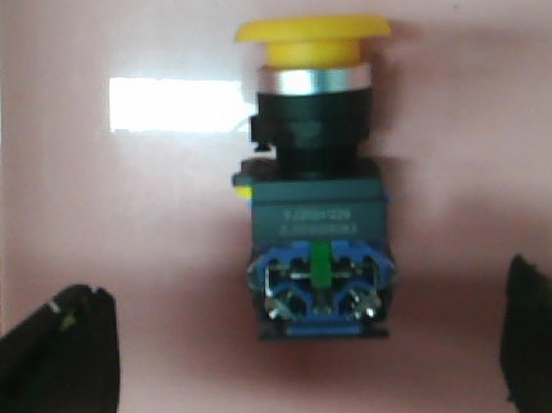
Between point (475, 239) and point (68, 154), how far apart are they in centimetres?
12.2

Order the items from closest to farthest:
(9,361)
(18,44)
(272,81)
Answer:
(9,361), (272,81), (18,44)

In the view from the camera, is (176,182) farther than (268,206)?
Yes

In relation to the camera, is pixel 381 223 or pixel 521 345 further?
pixel 381 223

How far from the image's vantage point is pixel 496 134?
0.591 ft

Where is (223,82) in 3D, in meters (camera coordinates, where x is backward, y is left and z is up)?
(-0.181, 0.015, 0.036)

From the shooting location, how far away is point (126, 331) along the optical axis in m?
0.19

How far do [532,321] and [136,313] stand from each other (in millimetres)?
124

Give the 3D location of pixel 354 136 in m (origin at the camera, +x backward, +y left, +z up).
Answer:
(-0.153, -0.019, 0.017)

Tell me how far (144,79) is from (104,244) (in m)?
0.05

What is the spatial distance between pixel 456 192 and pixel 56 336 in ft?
0.41

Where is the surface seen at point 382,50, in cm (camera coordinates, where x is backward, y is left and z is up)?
(-17.7, -3.0, 4.5)

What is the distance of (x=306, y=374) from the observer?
0.20 meters

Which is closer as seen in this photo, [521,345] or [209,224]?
[521,345]

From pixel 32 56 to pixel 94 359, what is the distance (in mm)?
107

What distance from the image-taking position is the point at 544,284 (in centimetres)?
10.6

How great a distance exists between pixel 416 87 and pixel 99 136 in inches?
3.67

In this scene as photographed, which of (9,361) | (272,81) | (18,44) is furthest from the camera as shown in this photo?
(18,44)

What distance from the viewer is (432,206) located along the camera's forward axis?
0.18m

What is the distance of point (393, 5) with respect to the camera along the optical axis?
0.574ft

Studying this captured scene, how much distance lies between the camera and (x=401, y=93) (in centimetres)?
17.9

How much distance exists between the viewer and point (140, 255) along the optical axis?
0.19 meters

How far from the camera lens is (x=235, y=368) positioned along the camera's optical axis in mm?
195
